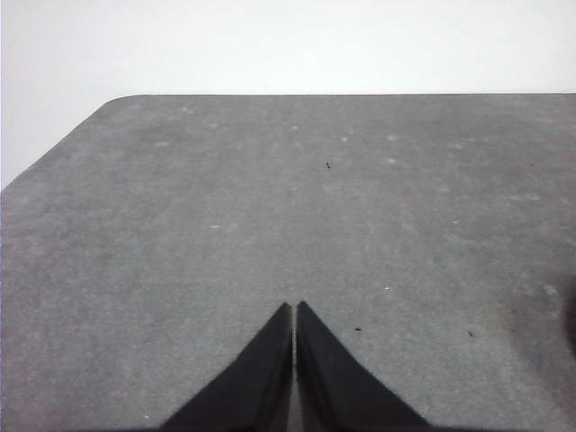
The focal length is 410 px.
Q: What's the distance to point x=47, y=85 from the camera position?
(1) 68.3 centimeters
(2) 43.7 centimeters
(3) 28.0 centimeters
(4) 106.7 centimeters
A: 1
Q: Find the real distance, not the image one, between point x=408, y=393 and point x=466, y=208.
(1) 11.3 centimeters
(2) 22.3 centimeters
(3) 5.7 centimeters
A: 2
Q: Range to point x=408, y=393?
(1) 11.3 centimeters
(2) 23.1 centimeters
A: 2
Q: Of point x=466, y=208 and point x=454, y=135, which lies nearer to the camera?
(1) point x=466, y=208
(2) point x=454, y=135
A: 1
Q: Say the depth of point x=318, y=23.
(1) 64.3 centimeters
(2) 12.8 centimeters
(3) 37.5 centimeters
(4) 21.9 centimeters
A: 1
